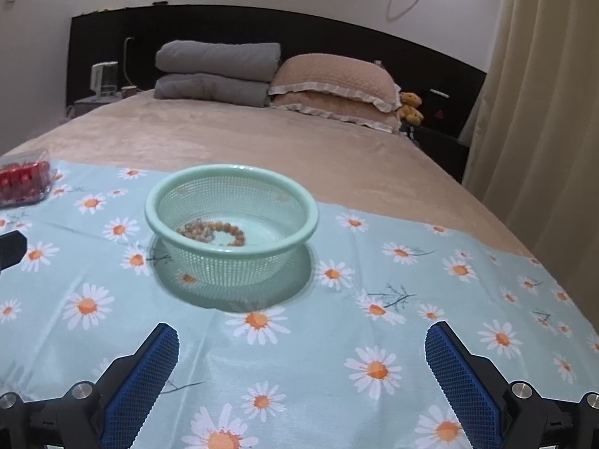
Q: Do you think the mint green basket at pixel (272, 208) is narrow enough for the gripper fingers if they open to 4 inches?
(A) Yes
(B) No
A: B
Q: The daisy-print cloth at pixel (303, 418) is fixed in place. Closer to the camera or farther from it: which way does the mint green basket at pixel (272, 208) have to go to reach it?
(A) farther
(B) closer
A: B
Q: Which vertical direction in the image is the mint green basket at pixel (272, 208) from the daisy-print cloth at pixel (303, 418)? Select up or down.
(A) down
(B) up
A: B
